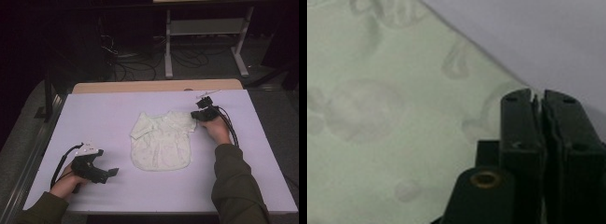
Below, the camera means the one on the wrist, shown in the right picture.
What's the camera's distance to point (341, 141)?
A: 11.8 centimeters B: 6.1 centimeters
Answer: A
What's the camera's distance to the shirt located at (313, 119)?
A: 23.1 centimeters B: 12.3 centimeters
Answer: B
What's the camera's distance to point (382, 31)?
A: 48.3 centimeters B: 6.8 centimeters C: 13.1 centimeters D: 25.2 centimeters
Answer: C
What's the camera's distance to point (591, 165)?
A: 6.9 centimeters B: 3.3 centimeters
Answer: A
What's the camera's distance to point (596, 102)?
A: 5.8 centimeters B: 11.1 centimeters
Answer: B
What's the camera's distance to point (477, 36)?
A: 18.5 centimeters B: 12.9 centimeters
Answer: B
What's the z-distance of point (370, 128) from the camera?
A: 56.3 centimeters B: 5.4 centimeters C: 11.8 centimeters D: 25.8 centimeters
Answer: C
